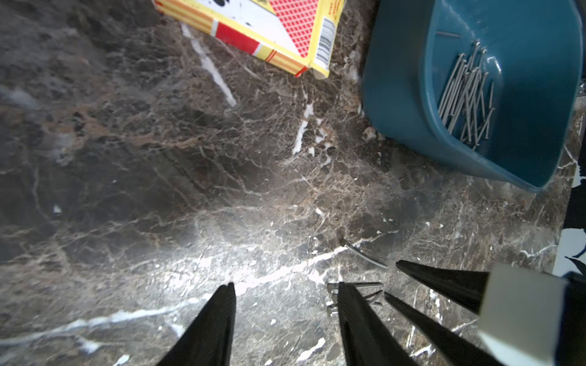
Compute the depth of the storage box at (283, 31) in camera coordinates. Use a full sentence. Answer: The camera depth at the storage box at (283, 31) is 0.125m.
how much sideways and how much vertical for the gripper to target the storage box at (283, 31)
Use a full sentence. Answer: The alignment correction needed for the storage box at (283, 31) in the gripper's frame is 0.002m left and 0.106m up.
